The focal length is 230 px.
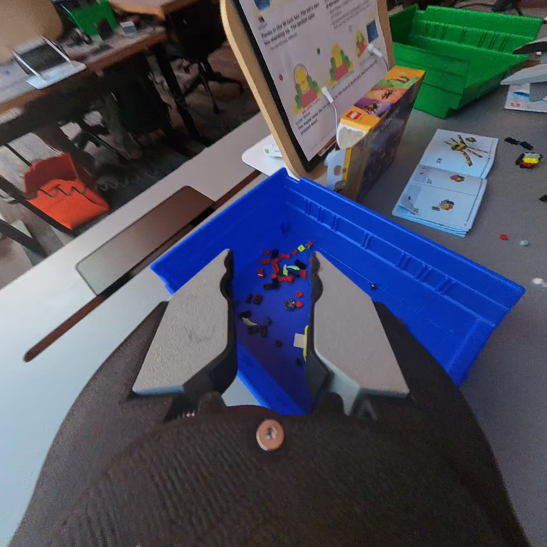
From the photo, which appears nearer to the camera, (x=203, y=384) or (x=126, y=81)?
(x=203, y=384)

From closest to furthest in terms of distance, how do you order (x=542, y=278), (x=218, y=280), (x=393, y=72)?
(x=218, y=280) → (x=542, y=278) → (x=393, y=72)

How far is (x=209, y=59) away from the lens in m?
2.722

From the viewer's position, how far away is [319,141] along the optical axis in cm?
34.4

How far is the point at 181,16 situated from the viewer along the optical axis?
1403mm

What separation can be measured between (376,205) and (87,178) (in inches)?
75.90

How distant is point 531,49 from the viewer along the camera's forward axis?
0.409 meters

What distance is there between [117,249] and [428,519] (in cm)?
49.2

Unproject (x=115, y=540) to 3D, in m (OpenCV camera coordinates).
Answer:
(-0.026, 0.043, 0.037)

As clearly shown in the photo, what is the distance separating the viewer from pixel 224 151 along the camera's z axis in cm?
53.2

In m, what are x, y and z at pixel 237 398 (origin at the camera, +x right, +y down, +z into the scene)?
(-0.042, 0.145, 0.267)

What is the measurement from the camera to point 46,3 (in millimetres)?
930

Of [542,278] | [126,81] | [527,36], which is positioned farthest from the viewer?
[126,81]

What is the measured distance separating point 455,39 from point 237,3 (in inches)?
24.27

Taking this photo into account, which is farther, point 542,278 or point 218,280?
point 542,278

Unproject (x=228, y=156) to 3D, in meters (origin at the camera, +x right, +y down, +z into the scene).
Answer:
(-0.101, -0.264, 0.520)

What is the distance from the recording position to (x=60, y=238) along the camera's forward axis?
1.543 metres

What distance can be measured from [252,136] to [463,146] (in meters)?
0.429

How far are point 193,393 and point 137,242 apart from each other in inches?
16.78

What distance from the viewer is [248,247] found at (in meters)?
0.345

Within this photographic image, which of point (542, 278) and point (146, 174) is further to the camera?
point (146, 174)

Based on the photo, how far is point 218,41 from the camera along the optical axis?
73.18 inches

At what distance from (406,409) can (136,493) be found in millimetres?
61
